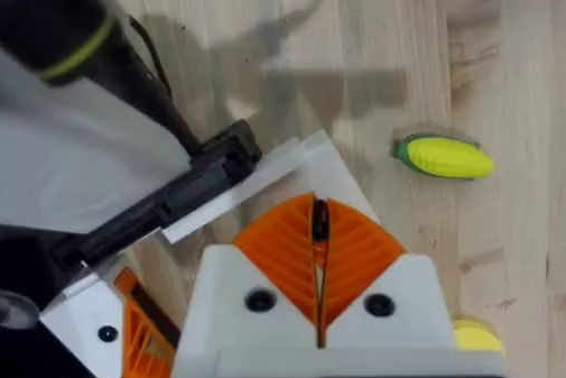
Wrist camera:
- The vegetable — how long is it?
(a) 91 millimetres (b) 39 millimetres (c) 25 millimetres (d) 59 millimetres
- a
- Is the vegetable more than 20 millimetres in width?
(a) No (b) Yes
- b
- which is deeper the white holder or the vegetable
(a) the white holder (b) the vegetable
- b
